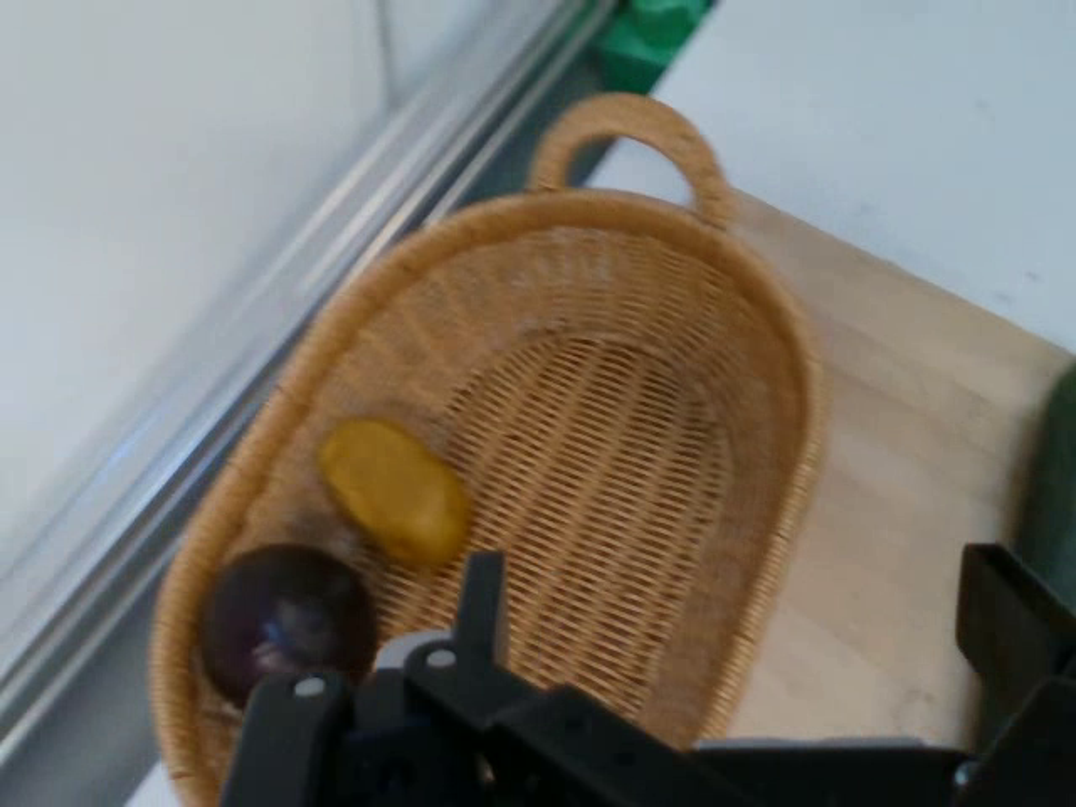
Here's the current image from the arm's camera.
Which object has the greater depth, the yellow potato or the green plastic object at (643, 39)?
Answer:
green plastic object
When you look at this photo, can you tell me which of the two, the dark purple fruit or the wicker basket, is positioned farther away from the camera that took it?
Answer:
wicker basket
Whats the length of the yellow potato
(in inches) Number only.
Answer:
3.5
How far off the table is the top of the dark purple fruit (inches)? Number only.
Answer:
3.7
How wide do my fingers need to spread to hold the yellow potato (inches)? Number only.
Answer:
1.9
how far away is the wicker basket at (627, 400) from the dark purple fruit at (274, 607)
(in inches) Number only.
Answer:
8.2
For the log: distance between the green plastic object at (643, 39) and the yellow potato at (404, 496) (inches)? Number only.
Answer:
20.1
